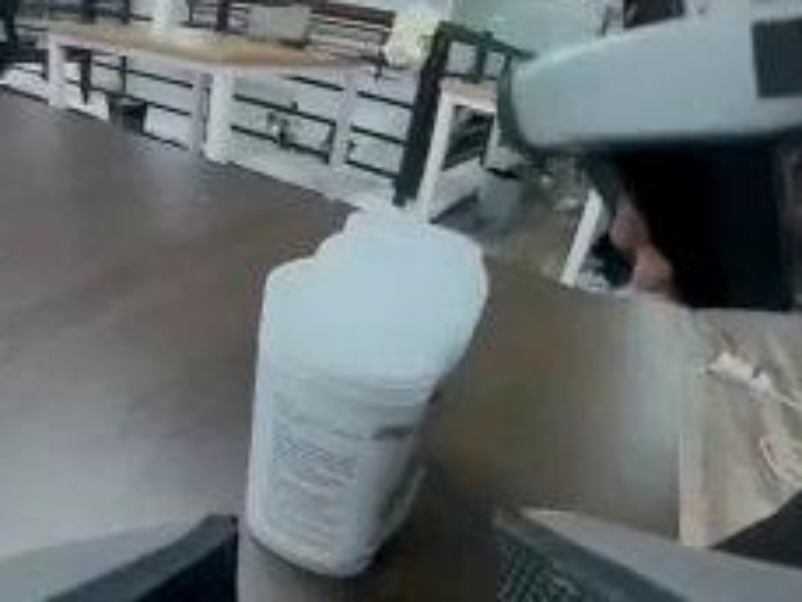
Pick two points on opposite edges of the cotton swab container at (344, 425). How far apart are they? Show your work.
Real span ≈ 3.9 cm
Edge pixels: (257, 353), (428, 417)
Span in the image = √((428 - 257)² + (417 - 353)²) = 183 px
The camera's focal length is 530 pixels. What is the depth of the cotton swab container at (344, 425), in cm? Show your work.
Distance from the camera = focal length · real span / span in the image = 530 · 3.9 / 183 = 11.3 cm
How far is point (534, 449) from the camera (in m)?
0.20
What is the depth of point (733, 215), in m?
0.15
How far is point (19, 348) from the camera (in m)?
0.19
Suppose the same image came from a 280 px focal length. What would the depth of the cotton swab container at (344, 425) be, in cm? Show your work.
Distance from the camera = focal length · real span / span in the image = 280 · 3.9 / 183 = 6.0 cm
